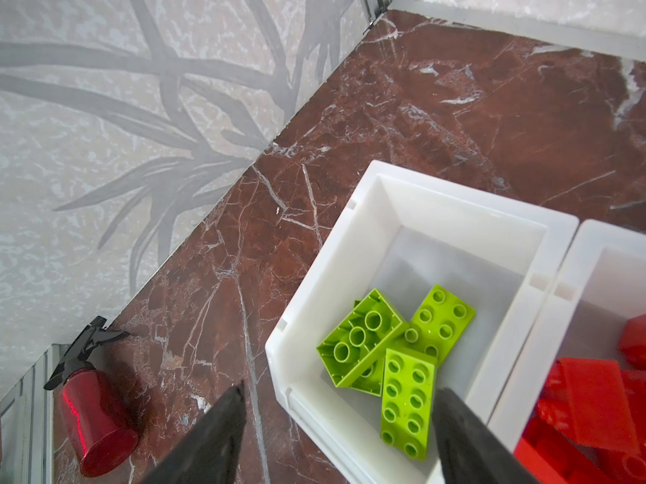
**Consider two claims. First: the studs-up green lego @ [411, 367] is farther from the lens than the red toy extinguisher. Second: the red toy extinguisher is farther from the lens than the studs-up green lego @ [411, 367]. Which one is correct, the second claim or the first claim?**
The second claim.

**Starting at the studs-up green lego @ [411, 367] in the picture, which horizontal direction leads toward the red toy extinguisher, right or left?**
Left.

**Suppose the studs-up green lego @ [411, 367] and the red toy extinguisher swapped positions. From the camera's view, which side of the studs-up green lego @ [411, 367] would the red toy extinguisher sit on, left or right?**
Right.

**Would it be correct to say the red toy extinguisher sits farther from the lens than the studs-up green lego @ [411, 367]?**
Yes.

